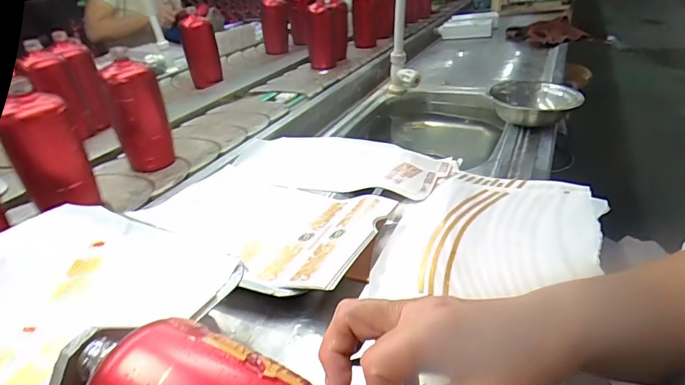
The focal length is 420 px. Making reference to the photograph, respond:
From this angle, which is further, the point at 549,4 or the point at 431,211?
the point at 549,4

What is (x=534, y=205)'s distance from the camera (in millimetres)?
537

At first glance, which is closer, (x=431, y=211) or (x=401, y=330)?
(x=401, y=330)

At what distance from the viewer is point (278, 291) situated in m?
0.428

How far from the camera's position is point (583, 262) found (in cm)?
43.8

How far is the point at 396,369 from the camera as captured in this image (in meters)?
0.205

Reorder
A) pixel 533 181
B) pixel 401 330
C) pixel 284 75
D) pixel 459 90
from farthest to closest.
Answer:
pixel 284 75 → pixel 459 90 → pixel 533 181 → pixel 401 330

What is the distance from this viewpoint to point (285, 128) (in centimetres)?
87.2

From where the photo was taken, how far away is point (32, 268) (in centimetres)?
43.3

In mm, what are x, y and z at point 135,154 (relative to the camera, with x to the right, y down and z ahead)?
(-345, -64, 699)

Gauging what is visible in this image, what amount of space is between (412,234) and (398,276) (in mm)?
81

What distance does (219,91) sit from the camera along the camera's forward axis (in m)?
1.203

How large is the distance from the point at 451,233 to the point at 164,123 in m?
0.494

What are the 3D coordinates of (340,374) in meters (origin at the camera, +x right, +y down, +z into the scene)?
(-0.001, 0.099, 0.227)

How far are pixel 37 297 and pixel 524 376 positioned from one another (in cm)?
43.0

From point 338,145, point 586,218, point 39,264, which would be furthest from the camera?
point 338,145

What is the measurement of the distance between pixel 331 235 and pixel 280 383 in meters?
0.287

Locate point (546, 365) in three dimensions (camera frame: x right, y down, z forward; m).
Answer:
(0.097, 0.083, 0.201)

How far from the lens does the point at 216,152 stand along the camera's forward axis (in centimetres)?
75.4

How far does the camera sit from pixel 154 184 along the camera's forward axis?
65.9 cm

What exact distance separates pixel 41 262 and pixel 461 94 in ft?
2.895

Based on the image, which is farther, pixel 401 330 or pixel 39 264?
pixel 39 264

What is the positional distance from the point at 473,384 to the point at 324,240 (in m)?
0.309
